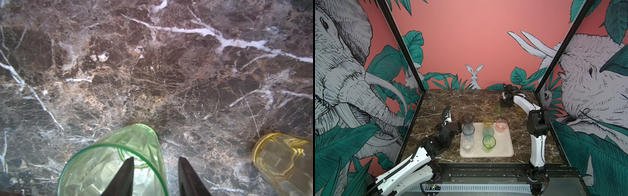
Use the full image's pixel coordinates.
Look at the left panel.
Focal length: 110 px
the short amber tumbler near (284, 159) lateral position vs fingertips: Right by 5.4 inches
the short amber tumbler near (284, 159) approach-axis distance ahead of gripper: 0.6 inches
